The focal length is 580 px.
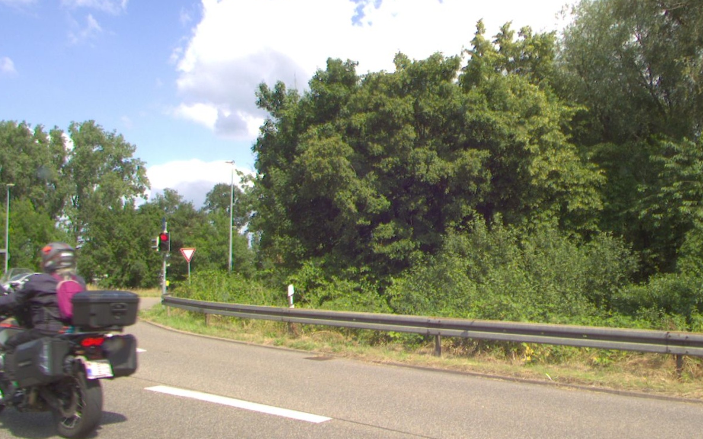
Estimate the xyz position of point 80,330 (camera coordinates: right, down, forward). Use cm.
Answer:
(-225, 90, 505)

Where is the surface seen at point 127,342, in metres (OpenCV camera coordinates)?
(-1.98, 1.06, 5.31)

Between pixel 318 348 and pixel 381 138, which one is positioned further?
pixel 381 138

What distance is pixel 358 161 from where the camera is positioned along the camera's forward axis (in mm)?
22481

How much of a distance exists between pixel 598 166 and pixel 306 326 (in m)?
15.1

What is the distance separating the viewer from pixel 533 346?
32.7ft

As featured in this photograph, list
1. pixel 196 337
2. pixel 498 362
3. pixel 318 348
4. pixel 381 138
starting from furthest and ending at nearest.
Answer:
pixel 381 138
pixel 196 337
pixel 318 348
pixel 498 362

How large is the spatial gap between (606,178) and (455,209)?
665 cm

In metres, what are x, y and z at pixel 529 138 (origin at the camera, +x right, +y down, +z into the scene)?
(6.99, -3.07, 22.59)

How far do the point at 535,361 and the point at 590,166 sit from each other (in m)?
16.1

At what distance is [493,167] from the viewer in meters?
28.2

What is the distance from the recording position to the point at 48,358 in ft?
16.0

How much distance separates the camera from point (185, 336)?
14.4 m

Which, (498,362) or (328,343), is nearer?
(498,362)

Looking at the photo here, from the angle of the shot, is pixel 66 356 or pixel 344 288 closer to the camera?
pixel 66 356

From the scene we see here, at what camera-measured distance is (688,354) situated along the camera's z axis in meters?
7.42

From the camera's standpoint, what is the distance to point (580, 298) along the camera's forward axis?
58.1 ft

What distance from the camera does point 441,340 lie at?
1050 centimetres

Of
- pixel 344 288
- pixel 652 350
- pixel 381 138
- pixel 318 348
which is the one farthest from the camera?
pixel 381 138

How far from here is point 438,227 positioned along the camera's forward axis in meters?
25.9

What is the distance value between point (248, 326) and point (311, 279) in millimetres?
6915

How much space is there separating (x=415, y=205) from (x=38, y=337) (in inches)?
671

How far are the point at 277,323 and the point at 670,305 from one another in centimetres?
914
